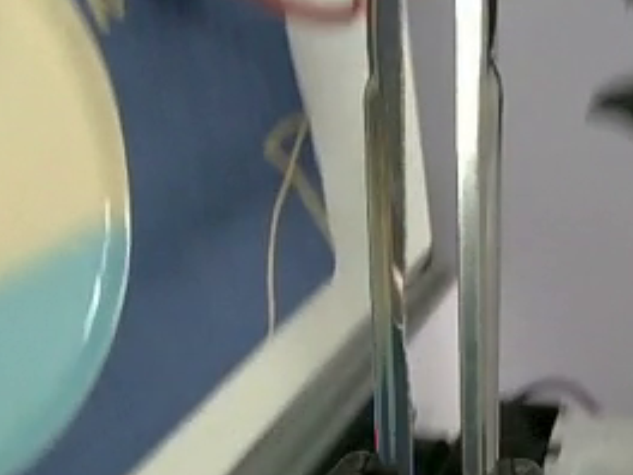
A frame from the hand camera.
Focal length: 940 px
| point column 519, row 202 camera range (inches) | 33.7 |
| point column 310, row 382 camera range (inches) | 24.2 |
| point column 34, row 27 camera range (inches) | 15.4 |
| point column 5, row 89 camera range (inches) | 14.7 |
